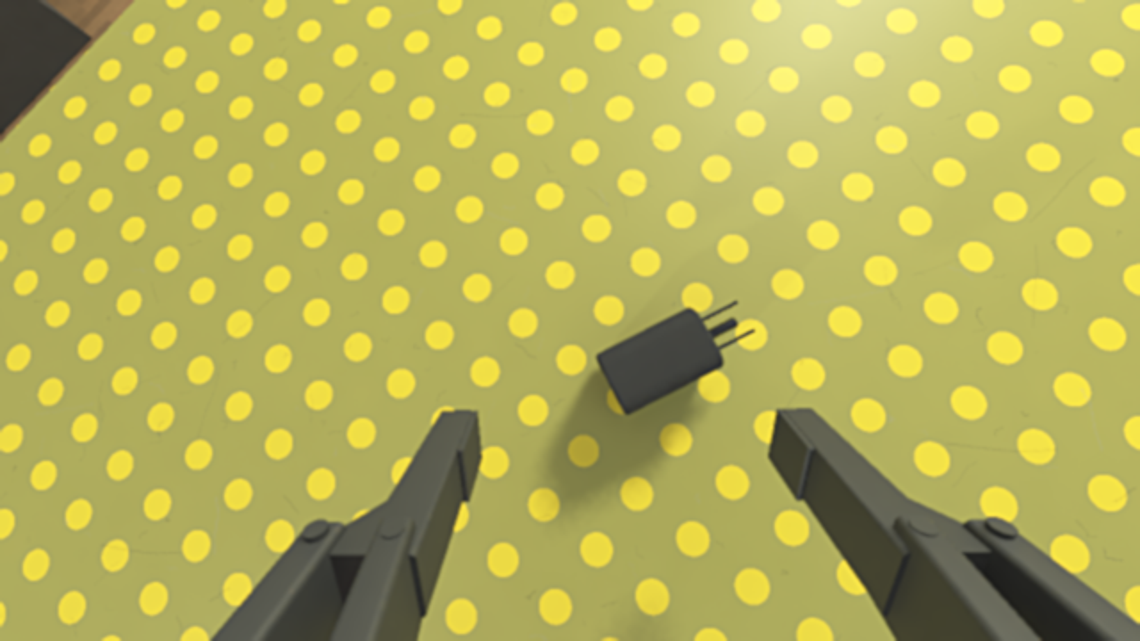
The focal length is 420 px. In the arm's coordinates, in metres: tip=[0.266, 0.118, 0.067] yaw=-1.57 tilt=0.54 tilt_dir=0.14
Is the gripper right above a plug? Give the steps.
Plug: at (665, 357)
Where the gripper would land: (620, 421)
Error right in the picture ≈ 0.016 m
Error up in the picture ≈ 0.026 m
Picture right, in the arm's axes = (cos(yaw), sin(yaw)) = (cos(-1.57), sin(-1.57)) = (0.001, -1.000)
Picture up, in the arm's axes = (-sin(yaw), cos(yaw)) = (1.000, 0.001)
Move = error right × picture right + error up × picture up = 0.016 × (0.001, -1.000) + 0.026 × (1.000, 0.001) = (0.026, -0.016) m
Goal = tip + move = (0.266, 0.118) + (0.026, -0.016) = (0.292, 0.102) m
Distance to move = √(0.026² + (-0.016)²) = 0.031 m
Lined up (within 0.02 m)? 0.031 ≥ 0.02, so no
